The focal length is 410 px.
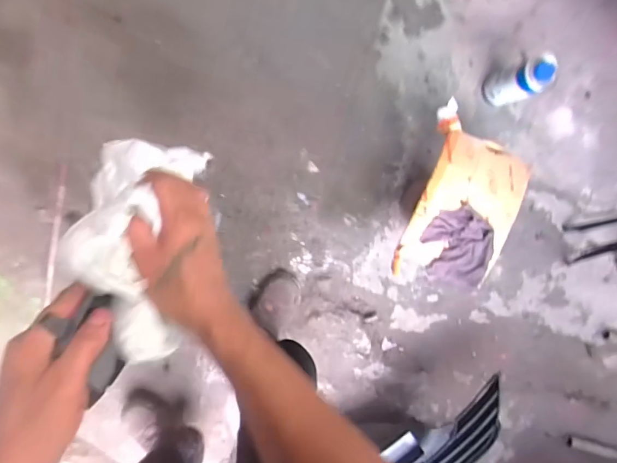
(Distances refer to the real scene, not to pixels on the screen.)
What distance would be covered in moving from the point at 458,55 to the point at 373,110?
272mm

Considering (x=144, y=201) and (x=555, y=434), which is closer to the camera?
(x=144, y=201)

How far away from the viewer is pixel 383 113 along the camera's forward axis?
3.656 ft

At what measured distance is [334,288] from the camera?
1.15m

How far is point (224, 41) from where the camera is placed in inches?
41.04

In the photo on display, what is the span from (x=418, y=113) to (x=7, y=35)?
1.11m

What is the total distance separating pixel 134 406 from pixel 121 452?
0.702 feet

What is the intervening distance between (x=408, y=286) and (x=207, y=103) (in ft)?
2.44

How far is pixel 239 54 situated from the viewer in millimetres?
1070

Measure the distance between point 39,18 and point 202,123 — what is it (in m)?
0.51

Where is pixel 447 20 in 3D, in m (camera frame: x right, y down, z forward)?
(0.374, -0.568, 1.107)

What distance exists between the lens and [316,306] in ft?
3.76

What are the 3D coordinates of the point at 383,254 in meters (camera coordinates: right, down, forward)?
(0.211, 0.064, 1.157)

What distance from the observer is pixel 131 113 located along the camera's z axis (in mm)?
1097

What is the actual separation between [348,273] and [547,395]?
2.382 feet

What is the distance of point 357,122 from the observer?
43.97 inches

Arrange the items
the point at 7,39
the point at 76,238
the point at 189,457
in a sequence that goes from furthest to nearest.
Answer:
the point at 7,39 → the point at 189,457 → the point at 76,238

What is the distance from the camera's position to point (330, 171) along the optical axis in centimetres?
113.1

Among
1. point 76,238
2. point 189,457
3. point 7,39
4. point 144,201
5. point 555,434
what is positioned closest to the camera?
point 76,238

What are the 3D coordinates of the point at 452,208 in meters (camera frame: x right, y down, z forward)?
(0.336, -0.054, 0.959)

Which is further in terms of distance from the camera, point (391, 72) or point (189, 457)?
point (391, 72)

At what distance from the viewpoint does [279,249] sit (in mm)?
1124
